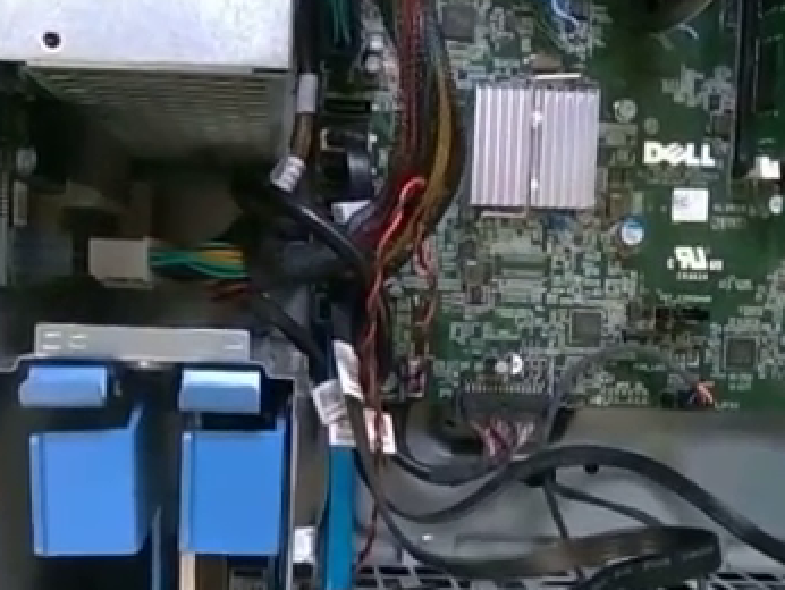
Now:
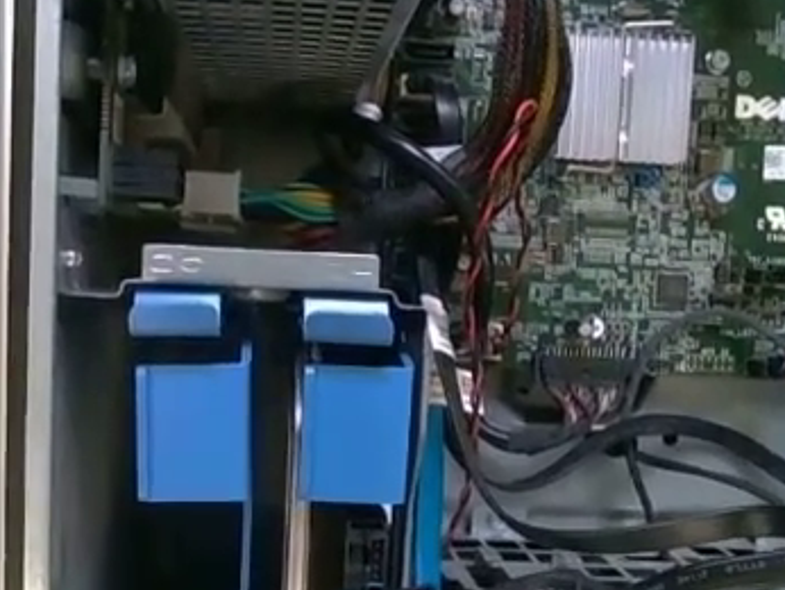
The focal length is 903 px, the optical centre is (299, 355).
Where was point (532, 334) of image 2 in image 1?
[453, 371]
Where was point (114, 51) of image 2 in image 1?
[13, 143]
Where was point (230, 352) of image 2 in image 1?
[121, 418]
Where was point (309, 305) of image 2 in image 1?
[188, 377]
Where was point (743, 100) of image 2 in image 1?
[650, 147]
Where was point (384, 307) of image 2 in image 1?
[255, 378]
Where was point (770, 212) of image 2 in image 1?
[679, 252]
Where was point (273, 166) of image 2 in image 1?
[205, 217]
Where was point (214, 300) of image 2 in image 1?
[100, 374]
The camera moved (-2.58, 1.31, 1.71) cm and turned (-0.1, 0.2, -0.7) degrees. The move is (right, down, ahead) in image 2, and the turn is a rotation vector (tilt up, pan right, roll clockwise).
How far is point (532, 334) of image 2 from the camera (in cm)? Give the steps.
In image 1: (453, 371)
Lens distortion: small
Corrected for the turn = (453, 371) rotated by (0.1, -0.2, 0.7) degrees = (450, 371)
Disparity in x = 450 - 532 = -82 px
Pixels from centre = 450 - 299 = 151 px
Depth = (focal length * move right - pixels from centre * move ahead) / disparity = (903 * (-2.58) - 151 * 1.71) / (-82) = (-2329.74 - 258.21) / (-82) = -2587.95 / (-82) = 31.6 cm
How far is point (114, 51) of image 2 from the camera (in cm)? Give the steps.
In image 1: (13, 143)
Lens distortion: small
Corrected for the turn = (13, 143) rotated by (0.1, -0.2, 0.7) degrees = (12, 138)
Disparity in x = 12 - 114 = -102 px
Pixels from centre = 12 - 299 = -287 px
Depth = (focal length * move right - pixels from centre * move ahead) / disparity = (903 * (-2.58) - (-287) * 1.71) / (-102) = (-2329.74 - (-490.77)) / (-102) = -1838.97 / (-102) = 18.0 cm
